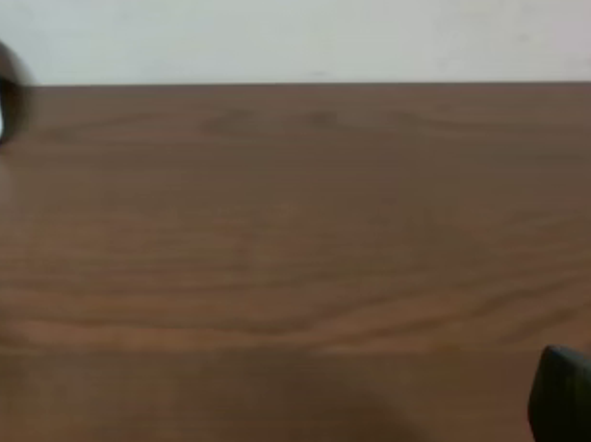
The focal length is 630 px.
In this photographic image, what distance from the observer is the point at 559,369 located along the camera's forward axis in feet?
0.313

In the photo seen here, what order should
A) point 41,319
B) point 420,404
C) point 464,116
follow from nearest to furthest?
point 420,404, point 41,319, point 464,116

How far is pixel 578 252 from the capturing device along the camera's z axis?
0.412m

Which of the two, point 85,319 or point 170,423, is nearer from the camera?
point 170,423

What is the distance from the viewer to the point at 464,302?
0.365m

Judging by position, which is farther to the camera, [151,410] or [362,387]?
[362,387]

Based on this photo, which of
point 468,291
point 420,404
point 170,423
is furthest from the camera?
point 468,291

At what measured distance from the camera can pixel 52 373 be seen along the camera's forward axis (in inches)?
11.76

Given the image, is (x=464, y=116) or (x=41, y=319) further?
(x=464, y=116)

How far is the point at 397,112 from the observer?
0.567 m

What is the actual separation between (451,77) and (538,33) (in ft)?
0.284

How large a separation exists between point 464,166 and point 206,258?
22.3 cm

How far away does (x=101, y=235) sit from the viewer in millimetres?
393

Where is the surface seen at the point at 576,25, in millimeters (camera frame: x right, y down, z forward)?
(262, -186, 618)

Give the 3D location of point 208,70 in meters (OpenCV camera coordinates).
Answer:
(-0.085, -0.147, 0.596)

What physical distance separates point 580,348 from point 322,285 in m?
0.134

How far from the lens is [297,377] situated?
312mm

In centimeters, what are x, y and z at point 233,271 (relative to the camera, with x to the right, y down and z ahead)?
(-3.7, 3.0, 37.2)

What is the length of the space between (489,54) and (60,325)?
483mm

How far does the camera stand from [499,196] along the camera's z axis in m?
0.460

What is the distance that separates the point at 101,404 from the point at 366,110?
0.369 meters

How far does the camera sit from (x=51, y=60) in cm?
57.1

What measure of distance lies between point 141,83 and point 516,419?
1.465 feet
